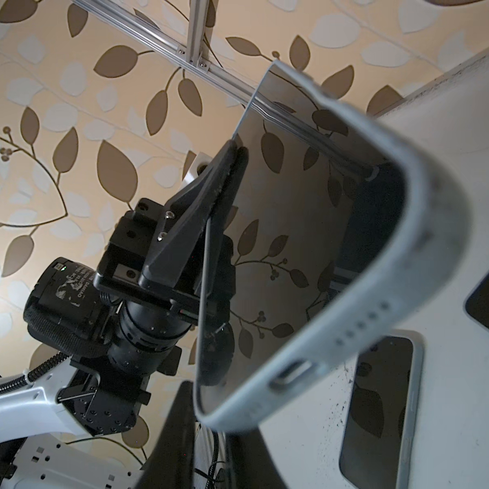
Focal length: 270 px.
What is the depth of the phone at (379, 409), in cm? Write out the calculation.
Physical span ≈ 7.0 cm
Edges: (349, 405), (415, 414)
Span in the image = sqrt((415 - 349)^2 + (414 - 405)^2) = 67 px
Depth = focal length * physical span / span in the image = 270 * 7.0 / 67 = 28.2 cm
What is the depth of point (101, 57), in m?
0.705
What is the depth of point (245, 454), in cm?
6.2
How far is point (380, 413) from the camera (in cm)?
28.4
